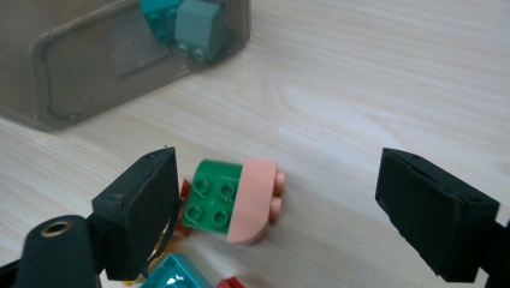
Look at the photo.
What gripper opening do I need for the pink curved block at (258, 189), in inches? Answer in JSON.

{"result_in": 0.9}

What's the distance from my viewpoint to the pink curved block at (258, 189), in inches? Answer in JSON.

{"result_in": 5.7}

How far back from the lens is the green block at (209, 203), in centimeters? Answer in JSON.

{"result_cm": 15.5}

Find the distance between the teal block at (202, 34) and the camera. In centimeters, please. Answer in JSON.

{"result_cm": 20.0}

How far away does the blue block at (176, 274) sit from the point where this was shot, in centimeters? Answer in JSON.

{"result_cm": 15.2}

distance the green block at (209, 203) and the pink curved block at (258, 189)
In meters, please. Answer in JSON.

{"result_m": 0.032}

